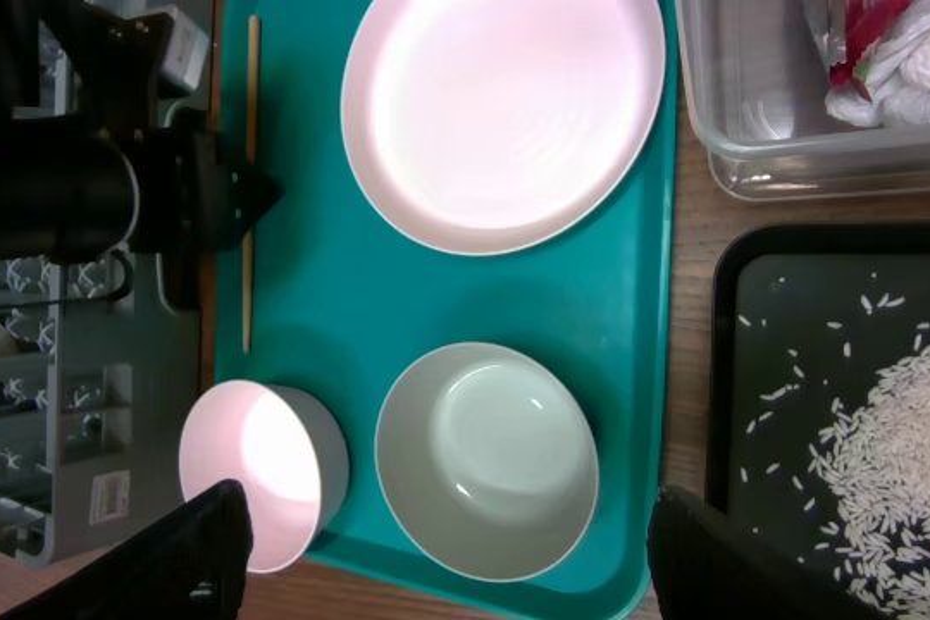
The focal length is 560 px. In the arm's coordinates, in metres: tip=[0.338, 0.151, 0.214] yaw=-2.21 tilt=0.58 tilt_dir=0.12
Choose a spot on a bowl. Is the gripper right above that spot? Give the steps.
Bowl: at (483, 438)
Where the gripper would land: (621, 367)
Error right in the image: about -0.074 m
Error up in the image: about -0.044 m
Image right, in the arm's axes = (cos(yaw), sin(yaw)) = (cos(-2.21), sin(-2.21)) = (-0.597, -0.803)
Image up, in the arm's axes = (-sin(yaw), cos(yaw)) = (0.803, -0.597)
Move = error right * image right + error up * image up = -0.074 * (-0.597, -0.803) + (-0.044) * (0.803, -0.597) = (0.009, 0.086) m
New position = tip + move = (0.338, 0.151) + (0.009, 0.086) = (0.347, 0.237) m
Length of the move = sqrt(0.009^2 + 0.086^2) = 0.086 m
Lined up (within 0.02 m)? 0.086 >= 0.02, so no
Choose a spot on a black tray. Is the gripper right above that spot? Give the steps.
Black tray: at (927, 259)
Where the gripper would land: (621, 367)
Error right in the image: about 0.127 m
Error up in the image: about 0.053 m
Image right, in the arm's axes = (cos(yaw), sin(yaw)) = (cos(-2.21), sin(-2.21)) = (-0.597, -0.803)
Image up, in the arm's axes = (-sin(yaw), cos(yaw)) = (0.803, -0.597)
Move = error right * image right + error up * image up = 0.127 * (-0.597, -0.803) + 0.053 * (0.803, -0.597) = (-0.033, -0.134) m
New position = tip + move = (0.338, 0.151) + (-0.033, -0.134) = (0.305, 0.017) m
Length of the move = sqrt((-0.033)^2 + (-0.134)^2) = 0.138 m
Lined up (within 0.02 m)? 0.138 >= 0.02, so no
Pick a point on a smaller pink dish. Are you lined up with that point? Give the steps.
Smaller pink dish: at (262, 440)
Where the gripper would land: (621, 367)
Error right in the image: about -0.236 m
Error up in the image: about -0.063 m
Image right, in the arm's axes = (cos(yaw), sin(yaw)) = (cos(-2.21), sin(-2.21)) = (-0.597, -0.803)
Image up, in the arm's axes = (-sin(yaw), cos(yaw)) = (0.803, -0.597)
Move = error right * image right + error up * image up = -0.236 * (-0.597, -0.803) + (-0.063) * (0.803, -0.597) = (0.090, 0.227) m
New position = tip + move = (0.338, 0.151) + (0.090, 0.227) = (0.428, 0.378) m
Length of the move = sqrt(0.090^2 + 0.227^2) = 0.244 m
Lined up (within 0.02 m)? 0.244 >= 0.02, so no
